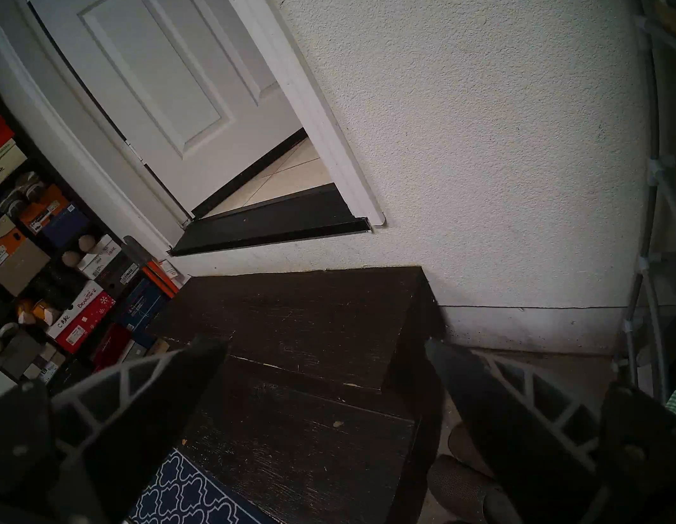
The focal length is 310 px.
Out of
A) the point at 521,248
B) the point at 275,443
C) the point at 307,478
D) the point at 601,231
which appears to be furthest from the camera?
the point at 275,443

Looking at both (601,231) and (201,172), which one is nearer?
(601,231)

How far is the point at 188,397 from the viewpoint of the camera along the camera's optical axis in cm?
8.2

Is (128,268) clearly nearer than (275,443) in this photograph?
No

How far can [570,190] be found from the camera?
40.6 centimetres

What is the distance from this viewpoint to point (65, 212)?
1.062 m

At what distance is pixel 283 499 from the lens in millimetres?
585

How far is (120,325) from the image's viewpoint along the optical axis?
122.8 centimetres

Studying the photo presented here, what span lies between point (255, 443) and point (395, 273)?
53.4 cm

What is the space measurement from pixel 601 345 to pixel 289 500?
2.502ft

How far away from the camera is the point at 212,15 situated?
3.143ft

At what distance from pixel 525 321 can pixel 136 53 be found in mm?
1373

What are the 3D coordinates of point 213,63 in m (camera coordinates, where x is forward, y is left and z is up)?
(1.012, 0.441, 0.710)

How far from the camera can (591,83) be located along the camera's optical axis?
0.986 feet

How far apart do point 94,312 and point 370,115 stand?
1300 millimetres

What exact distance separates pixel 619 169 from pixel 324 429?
0.709m

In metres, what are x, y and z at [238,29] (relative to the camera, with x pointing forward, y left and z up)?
(1.024, 0.360, 0.858)

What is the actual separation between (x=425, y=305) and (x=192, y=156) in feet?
3.109

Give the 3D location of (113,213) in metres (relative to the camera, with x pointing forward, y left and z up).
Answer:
(1.073, 0.854, 0.185)

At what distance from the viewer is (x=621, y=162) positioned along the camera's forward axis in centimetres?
34.3

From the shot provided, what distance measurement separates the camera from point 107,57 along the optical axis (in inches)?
32.29

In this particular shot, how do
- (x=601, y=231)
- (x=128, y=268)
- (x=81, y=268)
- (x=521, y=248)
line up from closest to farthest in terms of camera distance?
(x=601, y=231), (x=521, y=248), (x=81, y=268), (x=128, y=268)

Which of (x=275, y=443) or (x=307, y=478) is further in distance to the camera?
(x=275, y=443)
